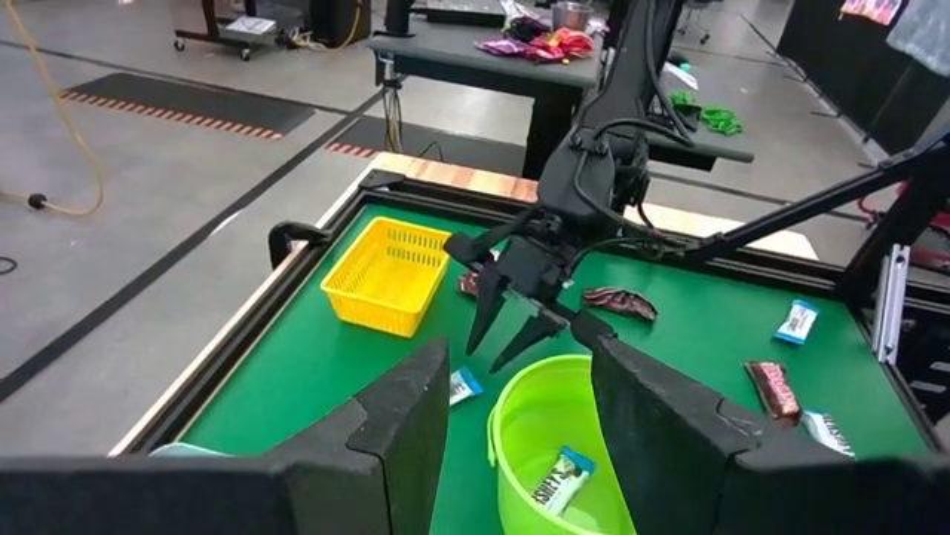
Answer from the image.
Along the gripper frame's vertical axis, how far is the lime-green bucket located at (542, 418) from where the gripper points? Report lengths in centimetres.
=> Move the gripper 20.4 centimetres down.
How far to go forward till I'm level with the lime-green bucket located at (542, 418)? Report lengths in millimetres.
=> 250 millimetres more.
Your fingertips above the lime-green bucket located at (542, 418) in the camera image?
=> Yes.
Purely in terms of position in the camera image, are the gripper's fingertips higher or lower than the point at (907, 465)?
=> In the camera image, the gripper's fingertips appear higher than the point at (907, 465).
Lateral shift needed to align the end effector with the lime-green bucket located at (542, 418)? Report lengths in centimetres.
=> Looks like 4.4 centimetres to the right.
